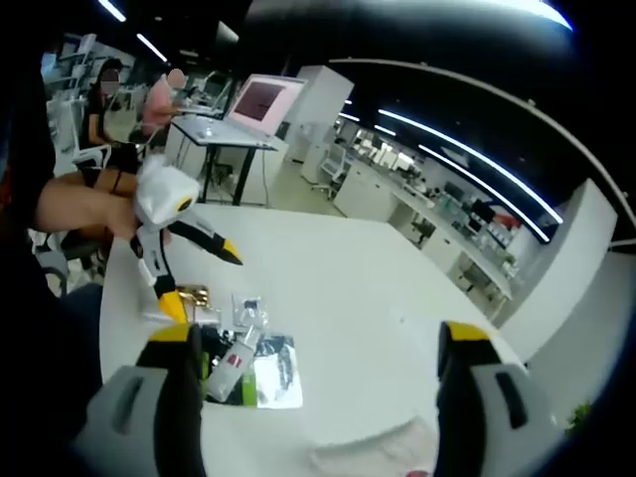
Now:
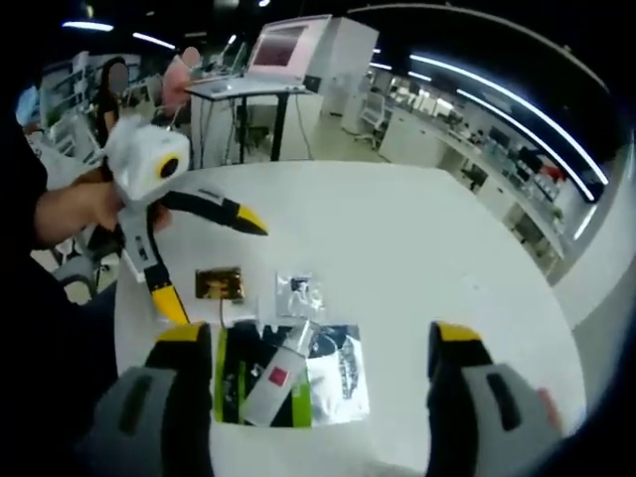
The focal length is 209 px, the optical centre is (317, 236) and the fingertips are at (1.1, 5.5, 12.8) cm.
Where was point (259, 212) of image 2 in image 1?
[236, 247]
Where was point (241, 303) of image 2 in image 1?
[209, 311]
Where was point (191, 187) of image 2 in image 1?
[191, 220]
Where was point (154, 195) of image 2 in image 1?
[168, 222]
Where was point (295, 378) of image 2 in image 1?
[245, 367]
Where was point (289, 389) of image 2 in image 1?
[240, 375]
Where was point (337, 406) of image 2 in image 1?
[277, 394]
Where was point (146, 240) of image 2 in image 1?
[159, 255]
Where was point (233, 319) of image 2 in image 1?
[203, 320]
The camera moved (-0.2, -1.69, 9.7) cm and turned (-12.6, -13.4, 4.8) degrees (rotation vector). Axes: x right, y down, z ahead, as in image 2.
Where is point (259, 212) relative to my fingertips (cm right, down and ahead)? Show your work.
In image 1: (236, 247)
Lens distortion: too large to triangulate
Depth by eye ≈ 34.9 cm
Right of the camera ≈ -9.9 cm
Down from the camera ≈ -4.2 cm
Offset = (right, down, depth) - fingertips = (-9.9, -4.2, 34.9) - (1.1, 5.5, 12.8) = (-11.0, -9.7, 22.1) cm
Between the fingers? no
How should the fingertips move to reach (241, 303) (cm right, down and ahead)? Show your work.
In image 1: (209, 311)
Lens distortion: too large to triangulate
Depth by eye ≈ 20.5 cm
Right of the camera ≈ -8.1 cm
Down from the camera ≈ 7.2 cm
Offset = (right, down, depth) - fingertips = (-8.1, 7.2, 20.5) - (1.1, 5.5, 12.8) = (-9.2, 1.7, 7.7) cm
Between the fingers? no
